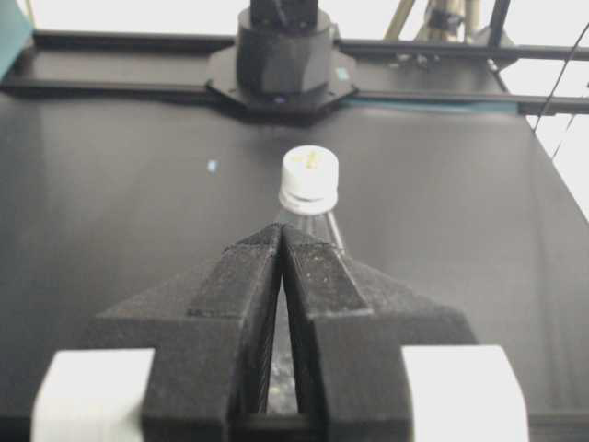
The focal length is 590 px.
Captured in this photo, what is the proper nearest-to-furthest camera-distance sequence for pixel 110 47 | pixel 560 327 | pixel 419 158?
pixel 560 327, pixel 419 158, pixel 110 47

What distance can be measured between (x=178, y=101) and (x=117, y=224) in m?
0.298

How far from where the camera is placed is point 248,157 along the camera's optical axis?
66.5cm

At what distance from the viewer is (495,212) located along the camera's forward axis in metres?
0.580

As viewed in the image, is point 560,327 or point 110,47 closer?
point 560,327

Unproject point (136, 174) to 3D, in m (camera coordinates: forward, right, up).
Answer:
(0.626, -0.158, 0.046)

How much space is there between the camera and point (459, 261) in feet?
1.677

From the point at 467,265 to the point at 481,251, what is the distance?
0.091 feet

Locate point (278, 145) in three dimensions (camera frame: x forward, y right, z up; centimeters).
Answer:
(69.3, -0.7, 8.5)

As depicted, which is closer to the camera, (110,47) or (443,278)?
(443,278)

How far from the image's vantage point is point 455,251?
0.523m

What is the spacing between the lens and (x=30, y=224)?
546 mm

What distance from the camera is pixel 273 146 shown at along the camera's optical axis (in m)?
0.688

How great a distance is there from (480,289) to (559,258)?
0.096m

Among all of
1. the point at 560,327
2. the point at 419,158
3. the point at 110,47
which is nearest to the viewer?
the point at 560,327

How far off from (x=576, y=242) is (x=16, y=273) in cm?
49.8

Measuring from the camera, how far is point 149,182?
24.08 inches

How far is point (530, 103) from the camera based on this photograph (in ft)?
2.522

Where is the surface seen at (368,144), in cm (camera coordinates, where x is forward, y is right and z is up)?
(69.8, 10.1, 8.7)

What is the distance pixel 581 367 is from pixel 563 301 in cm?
7.1

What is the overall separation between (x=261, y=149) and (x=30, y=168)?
0.835 ft

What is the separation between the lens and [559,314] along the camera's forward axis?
0.459 metres

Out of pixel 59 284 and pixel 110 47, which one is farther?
pixel 110 47
